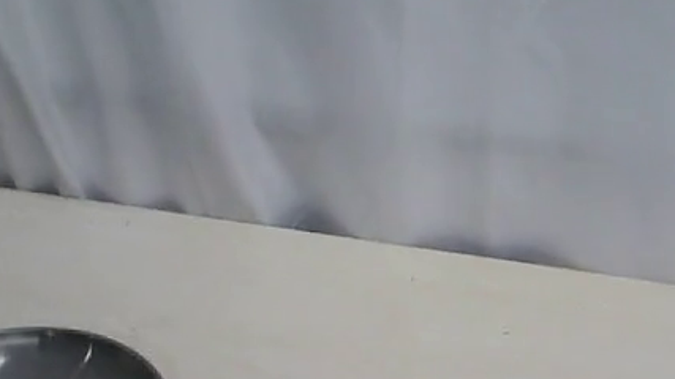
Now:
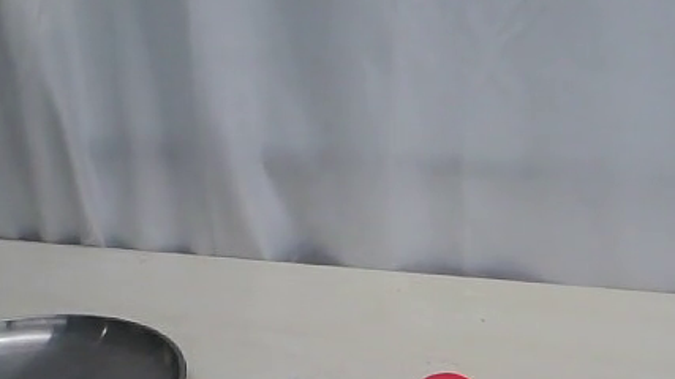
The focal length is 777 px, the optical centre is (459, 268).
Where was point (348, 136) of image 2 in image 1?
[352, 98]
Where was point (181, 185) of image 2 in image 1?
[161, 139]
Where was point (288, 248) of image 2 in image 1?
[288, 211]
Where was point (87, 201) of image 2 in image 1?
[57, 149]
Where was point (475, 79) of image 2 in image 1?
[504, 43]
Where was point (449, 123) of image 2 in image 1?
[472, 92]
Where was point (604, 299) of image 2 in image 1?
[642, 297]
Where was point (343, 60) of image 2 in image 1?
[343, 11]
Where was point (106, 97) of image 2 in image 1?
[62, 37]
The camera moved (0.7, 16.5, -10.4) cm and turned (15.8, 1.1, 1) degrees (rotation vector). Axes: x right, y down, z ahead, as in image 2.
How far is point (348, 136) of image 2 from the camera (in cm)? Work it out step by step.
Same point in image 1: (352, 98)
Lens distortion: small
Without the rotation = (352, 98) rotated by (-15.8, -1.1, -1) degrees = (338, 317)
Disparity in y = 317 - 136 = 181 px
Pixels from centre = 317 - 268 = 49 px
Depth = (focal length * move down - pixels from centre * move ahead) / disparity = (777 * 16.5 - 49 * (-10.4)) / 181 = (12820.5 - (-509.6)) / 181 = 13330.1 / 181 = 73.6 cm
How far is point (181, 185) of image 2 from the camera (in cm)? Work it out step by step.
Same point in image 1: (161, 139)
Lens distortion: small
Without the rotation = (161, 139) rotated by (-15.8, -1.1, -1) degrees = (145, 360)
Disparity in y = 360 - 185 = 175 px
Pixels from centre = 360 - 268 = 92 px
Depth = (focal length * move down - pixels from centre * move ahead) / disparity = (777 * 16.5 - 92 * (-10.4)) / 175 = (12820.5 - (-956.8)) / 175 = 13777.3 / 175 = 78.7 cm
